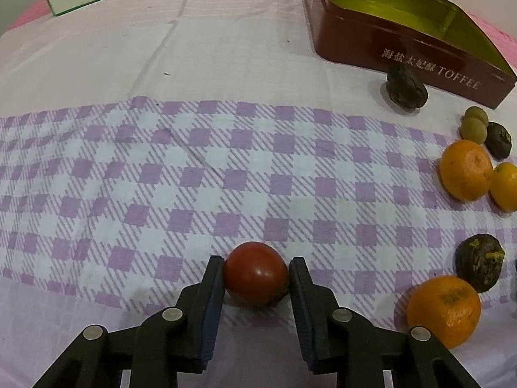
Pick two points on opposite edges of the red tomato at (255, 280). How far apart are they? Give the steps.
Physical size: about 2.8 cm
Edges: (255, 241), (255, 306)
Size in the image = 306 - 241 = 65 px
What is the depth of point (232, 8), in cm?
23.4
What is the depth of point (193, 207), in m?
0.140
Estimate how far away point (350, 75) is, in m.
0.192
